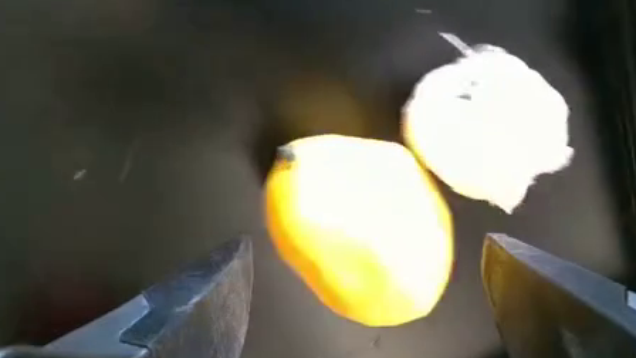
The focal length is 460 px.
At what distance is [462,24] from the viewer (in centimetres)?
15.2

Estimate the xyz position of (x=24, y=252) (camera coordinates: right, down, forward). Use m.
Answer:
(-0.094, 0.024, 0.149)

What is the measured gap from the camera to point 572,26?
162 mm

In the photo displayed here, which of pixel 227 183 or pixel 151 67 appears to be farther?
pixel 227 183

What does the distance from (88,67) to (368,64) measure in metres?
0.084

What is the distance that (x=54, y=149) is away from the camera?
0.138 m

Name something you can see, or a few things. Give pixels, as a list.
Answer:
- garlic bulb (490, 125)

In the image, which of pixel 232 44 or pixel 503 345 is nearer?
pixel 232 44

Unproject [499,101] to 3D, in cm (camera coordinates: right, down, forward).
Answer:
(5.8, -2.5, 14.4)

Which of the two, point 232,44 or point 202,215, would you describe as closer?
point 232,44

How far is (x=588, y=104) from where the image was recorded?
0.179 metres

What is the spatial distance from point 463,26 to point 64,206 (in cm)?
14.2

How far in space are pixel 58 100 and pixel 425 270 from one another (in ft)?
0.399

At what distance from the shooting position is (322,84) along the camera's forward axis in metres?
0.149

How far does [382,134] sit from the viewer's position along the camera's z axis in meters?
0.163

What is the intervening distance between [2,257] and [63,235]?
2.0cm

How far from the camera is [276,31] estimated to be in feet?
0.455

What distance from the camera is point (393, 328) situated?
21.0 cm
